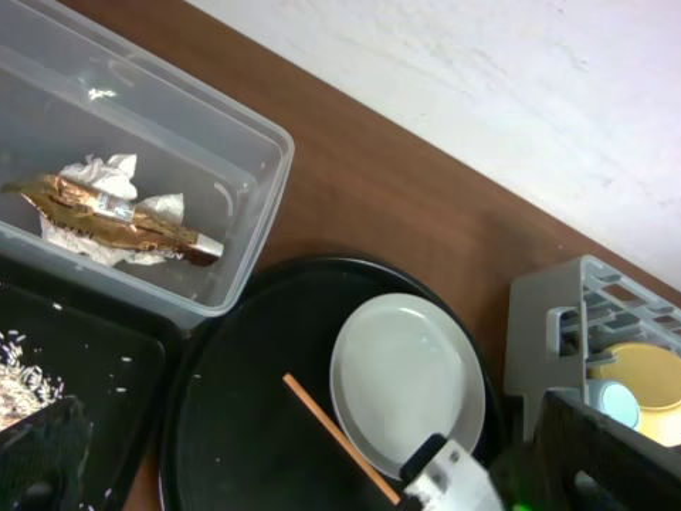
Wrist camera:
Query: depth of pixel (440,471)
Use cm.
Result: 32.2 centimeters
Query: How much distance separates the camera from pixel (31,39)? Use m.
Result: 0.388 meters
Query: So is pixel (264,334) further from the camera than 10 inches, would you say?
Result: yes
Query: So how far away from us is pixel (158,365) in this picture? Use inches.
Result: 15.1 inches
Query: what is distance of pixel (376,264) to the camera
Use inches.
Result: 20.0 inches
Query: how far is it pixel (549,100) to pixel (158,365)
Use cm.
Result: 52.5 centimeters
